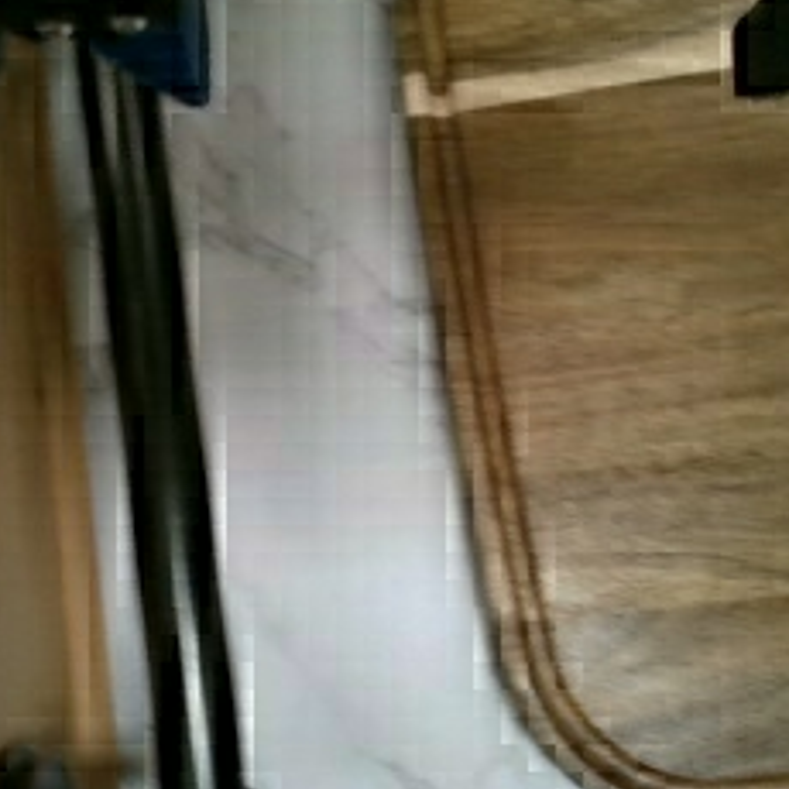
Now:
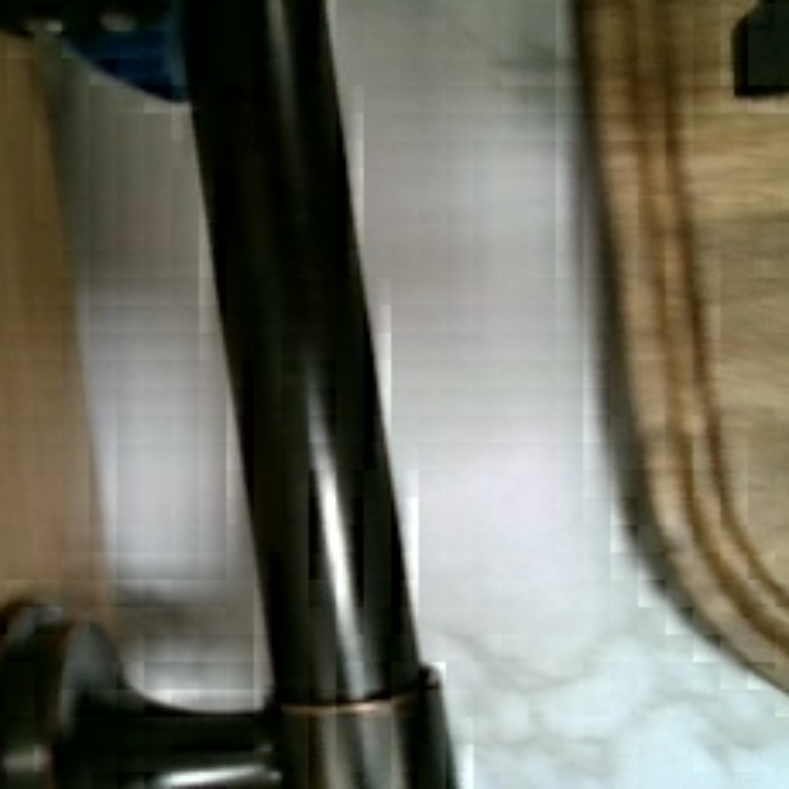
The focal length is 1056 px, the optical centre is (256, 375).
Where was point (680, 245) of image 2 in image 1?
[517, 493]
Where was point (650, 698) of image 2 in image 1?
out of view
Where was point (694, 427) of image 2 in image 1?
[531, 615]
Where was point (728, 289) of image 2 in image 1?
[546, 521]
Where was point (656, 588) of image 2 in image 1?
[519, 724]
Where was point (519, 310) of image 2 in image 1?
[418, 534]
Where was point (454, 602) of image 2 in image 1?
[380, 743]
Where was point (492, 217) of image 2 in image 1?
[397, 470]
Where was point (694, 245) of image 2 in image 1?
[526, 493]
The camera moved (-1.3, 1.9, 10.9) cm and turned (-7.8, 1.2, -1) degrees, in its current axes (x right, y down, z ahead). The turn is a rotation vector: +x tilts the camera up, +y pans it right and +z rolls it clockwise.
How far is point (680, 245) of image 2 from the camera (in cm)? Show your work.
In image 1: (517, 493)
Lens distortion: small
Corrected for the turn = (517, 493) rotated by (7.8, -1.2, 1) degrees = (491, 353)
Disparity in x = 491 - 680 = -189 px
Pixels from centre = 491 - 256 = 235 px
Depth = (focal length * move right - pixels from centre * move ahead) / disparity = (1056 * (-1.3) - 235 * 10.9) / (-189) = (-1372.8 - 2561.5) / (-189) = -3934.3 / (-189) = 20.8 cm
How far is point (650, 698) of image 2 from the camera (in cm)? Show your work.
In image 1: out of view, so can't triangulate
Depth by eye ≈ 22.3 cm
